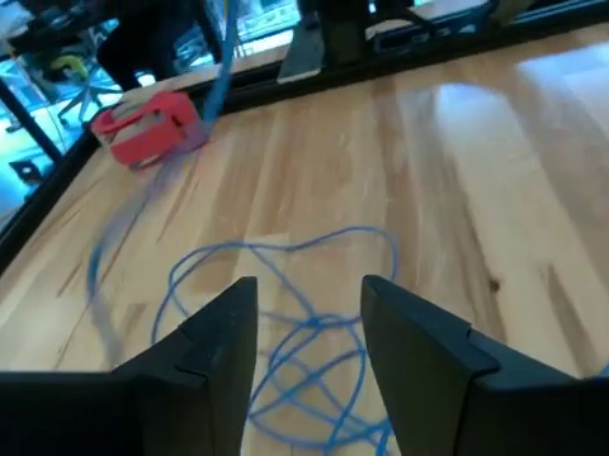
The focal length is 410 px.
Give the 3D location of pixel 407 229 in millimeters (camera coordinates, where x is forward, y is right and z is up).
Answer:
(289, 70, -1)

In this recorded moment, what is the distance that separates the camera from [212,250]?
33.0 cm

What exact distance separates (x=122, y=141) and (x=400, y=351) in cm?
43.8

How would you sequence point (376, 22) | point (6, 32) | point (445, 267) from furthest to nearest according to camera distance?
1. point (6, 32)
2. point (376, 22)
3. point (445, 267)

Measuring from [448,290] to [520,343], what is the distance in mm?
46

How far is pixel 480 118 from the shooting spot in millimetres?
357

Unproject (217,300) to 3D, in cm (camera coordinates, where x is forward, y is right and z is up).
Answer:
(8.9, -1.9, -1.6)

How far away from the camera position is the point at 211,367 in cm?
6.0

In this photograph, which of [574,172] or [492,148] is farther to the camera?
[492,148]

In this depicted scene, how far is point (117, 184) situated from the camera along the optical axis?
1.516 feet

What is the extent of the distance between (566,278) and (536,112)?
0.168 meters

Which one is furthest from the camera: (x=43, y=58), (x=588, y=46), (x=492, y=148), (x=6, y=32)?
(x=43, y=58)

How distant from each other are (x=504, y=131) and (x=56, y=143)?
10.682 feet

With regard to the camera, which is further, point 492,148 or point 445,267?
point 492,148

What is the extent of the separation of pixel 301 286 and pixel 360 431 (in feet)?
0.333

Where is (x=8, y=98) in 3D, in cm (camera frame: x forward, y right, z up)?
(237.7, -183.5, 80.8)

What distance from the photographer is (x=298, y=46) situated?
527 millimetres

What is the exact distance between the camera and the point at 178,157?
46.4 cm

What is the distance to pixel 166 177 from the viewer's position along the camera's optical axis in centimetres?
43.7

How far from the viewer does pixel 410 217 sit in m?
0.298

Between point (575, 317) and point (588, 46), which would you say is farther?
point (588, 46)

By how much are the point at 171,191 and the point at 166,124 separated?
8.1cm

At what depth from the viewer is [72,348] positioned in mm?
293
